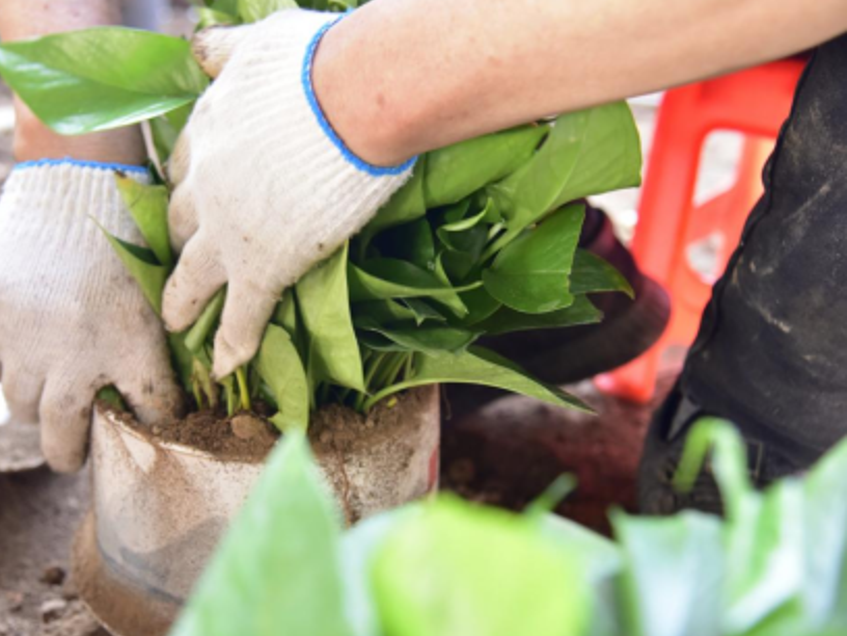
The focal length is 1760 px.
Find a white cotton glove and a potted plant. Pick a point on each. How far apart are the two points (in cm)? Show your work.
White cotton glove: at (260, 181), depth ≈ 73.5 cm
Potted plant: at (339, 310), depth ≈ 74.6 cm
Gap in the image plane ≈ 6.3 cm
Depth gap = 74.6 − 73.5 = 1.1 cm
Straight-line distance = √(gap in the image plane² + depth gap²) = √(6.3² + 1.1²) = 6.4 cm
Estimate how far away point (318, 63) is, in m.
0.725
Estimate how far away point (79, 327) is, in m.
0.820
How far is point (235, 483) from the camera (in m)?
0.770
